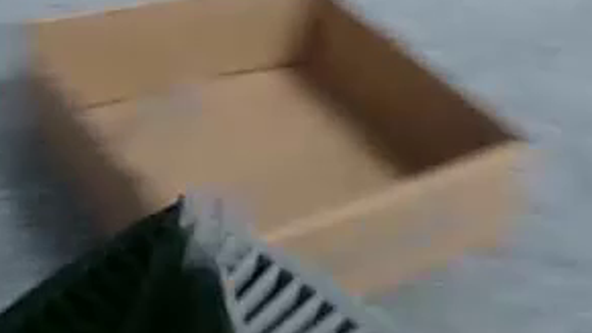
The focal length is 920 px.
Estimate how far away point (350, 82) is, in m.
0.468
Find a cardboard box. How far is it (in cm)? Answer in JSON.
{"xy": [256, 94], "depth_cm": 45.9}
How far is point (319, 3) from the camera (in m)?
0.473
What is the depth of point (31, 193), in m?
0.379
